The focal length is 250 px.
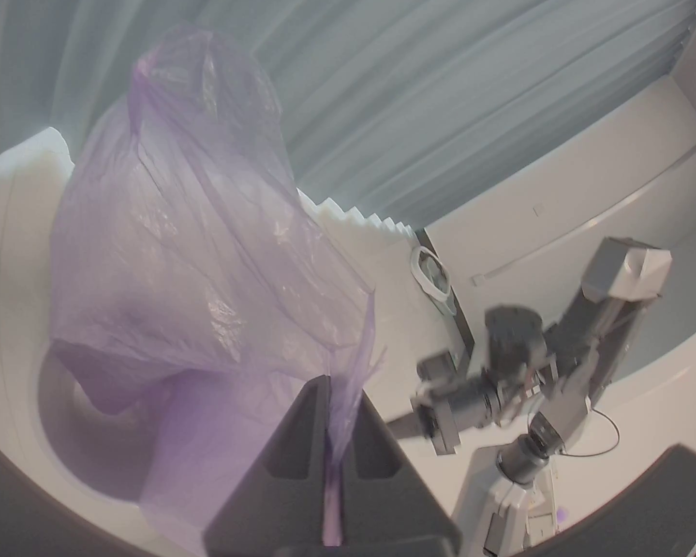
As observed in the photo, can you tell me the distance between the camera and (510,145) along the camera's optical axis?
41.31 inches

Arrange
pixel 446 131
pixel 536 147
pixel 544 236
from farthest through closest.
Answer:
1. pixel 544 236
2. pixel 536 147
3. pixel 446 131

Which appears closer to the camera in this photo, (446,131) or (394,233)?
(446,131)

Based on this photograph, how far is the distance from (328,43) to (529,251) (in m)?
1.857

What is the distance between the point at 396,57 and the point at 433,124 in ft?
1.092

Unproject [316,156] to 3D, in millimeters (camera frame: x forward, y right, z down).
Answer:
(676, -91, -357)

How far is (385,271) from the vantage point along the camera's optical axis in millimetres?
1354

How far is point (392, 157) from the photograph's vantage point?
859mm

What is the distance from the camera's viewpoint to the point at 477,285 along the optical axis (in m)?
1.818

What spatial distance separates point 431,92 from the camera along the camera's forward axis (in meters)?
0.603

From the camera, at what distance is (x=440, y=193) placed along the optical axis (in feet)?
4.455

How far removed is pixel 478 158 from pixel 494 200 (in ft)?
2.331

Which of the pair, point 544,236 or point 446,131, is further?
point 544,236

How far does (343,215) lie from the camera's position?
3.964 feet

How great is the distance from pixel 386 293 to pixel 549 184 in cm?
144.4

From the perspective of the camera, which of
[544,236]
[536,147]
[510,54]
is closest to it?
[510,54]

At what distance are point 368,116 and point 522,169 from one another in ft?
5.006

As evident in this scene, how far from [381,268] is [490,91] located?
3.110ft

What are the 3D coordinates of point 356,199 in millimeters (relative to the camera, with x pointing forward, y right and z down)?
(1063, 39, -345)

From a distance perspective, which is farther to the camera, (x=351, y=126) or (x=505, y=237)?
(x=505, y=237)

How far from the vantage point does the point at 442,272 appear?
1.855m

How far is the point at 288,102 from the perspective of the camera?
471 mm

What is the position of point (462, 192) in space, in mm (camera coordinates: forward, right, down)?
(1467, 735, -530)
